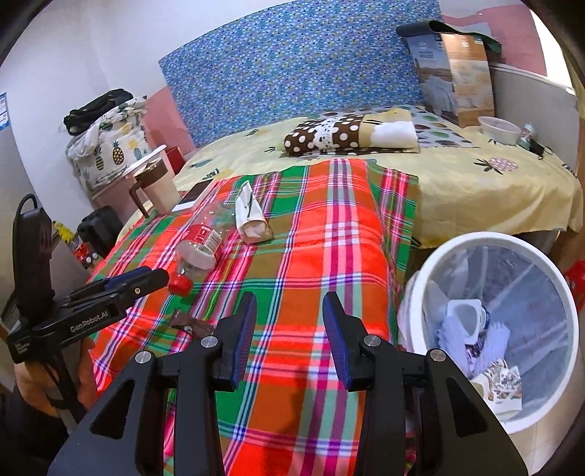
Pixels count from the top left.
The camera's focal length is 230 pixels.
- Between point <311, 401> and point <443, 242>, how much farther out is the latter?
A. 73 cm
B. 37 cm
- B
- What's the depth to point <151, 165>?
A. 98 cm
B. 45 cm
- B
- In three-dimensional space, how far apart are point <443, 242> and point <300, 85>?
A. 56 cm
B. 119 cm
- B
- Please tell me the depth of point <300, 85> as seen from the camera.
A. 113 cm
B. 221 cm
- A
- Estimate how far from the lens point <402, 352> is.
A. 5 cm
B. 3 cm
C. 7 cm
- C
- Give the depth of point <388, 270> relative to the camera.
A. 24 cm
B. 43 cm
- A
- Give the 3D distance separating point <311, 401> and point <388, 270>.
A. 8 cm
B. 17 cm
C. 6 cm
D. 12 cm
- B
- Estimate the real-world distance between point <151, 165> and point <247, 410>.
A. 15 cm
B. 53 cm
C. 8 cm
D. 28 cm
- B
